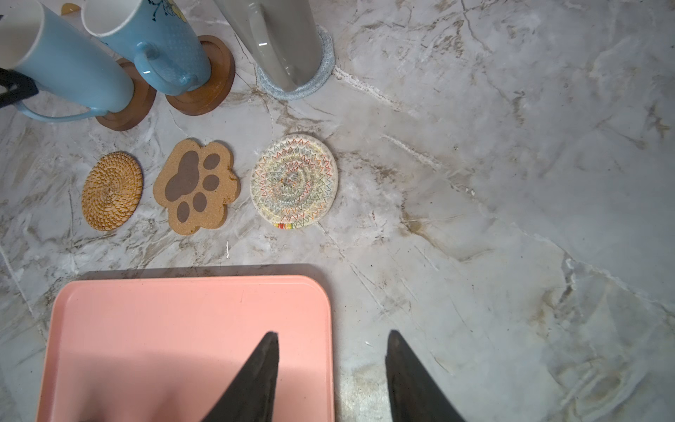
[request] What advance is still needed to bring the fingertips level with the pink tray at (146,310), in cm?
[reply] Around 14.6 cm to go.
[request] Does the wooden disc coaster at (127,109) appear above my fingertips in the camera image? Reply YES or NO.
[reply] YES.
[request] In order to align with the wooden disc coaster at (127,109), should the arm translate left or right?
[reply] Left, as far as I can tell.
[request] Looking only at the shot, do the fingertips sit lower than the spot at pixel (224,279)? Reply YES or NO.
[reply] YES.
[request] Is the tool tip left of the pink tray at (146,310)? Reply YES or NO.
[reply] NO
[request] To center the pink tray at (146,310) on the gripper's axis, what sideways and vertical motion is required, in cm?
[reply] The in-plane displacement from the gripper axis to the pink tray at (146,310) amounts to 23.2 cm to the left and 14.8 cm down.
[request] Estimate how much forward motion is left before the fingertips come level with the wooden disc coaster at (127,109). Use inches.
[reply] The wooden disc coaster at (127,109) is 12.0 in ahead.
